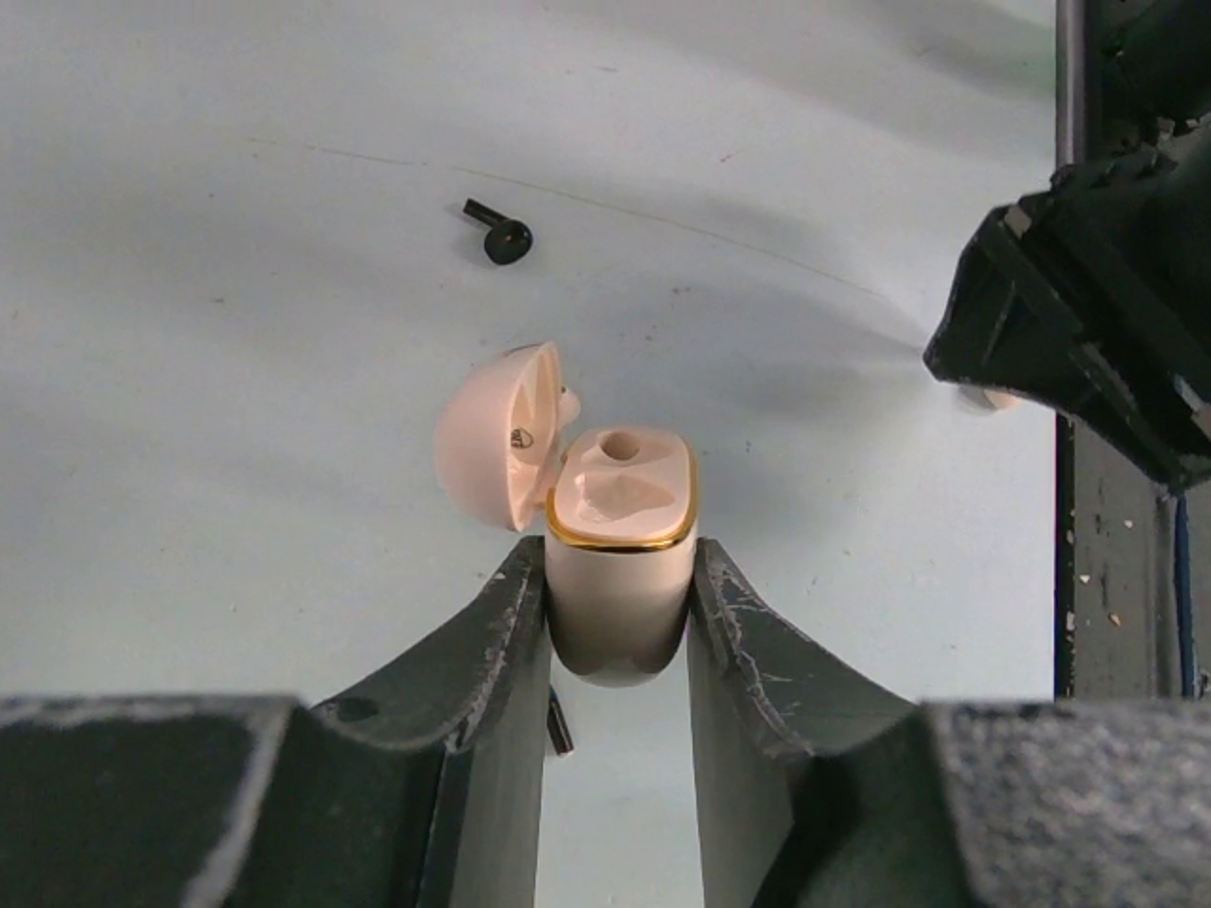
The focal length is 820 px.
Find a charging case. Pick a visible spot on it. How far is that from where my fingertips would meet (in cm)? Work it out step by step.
Where the fingertips would meet: pixel (627, 559), depth ≈ 14.9 cm
Charging case: pixel (610, 487), depth ≈ 12.3 cm
Ahead = object depth - fingertip depth = 12.3 - 14.9 = -2.6 cm
Right of the fingertips ≈ -0.2 cm
Down from the fingertips ≈ -1.4 cm
Total distance = √(ahead² + right² + down²) = √((-2.6)² + (-0.2)² + (-1.4)²) = 3.0 cm
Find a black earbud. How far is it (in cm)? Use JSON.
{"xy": [509, 237], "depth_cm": 30.8}
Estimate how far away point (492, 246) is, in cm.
30.5
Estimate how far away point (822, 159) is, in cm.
37.1
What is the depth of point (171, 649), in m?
0.246
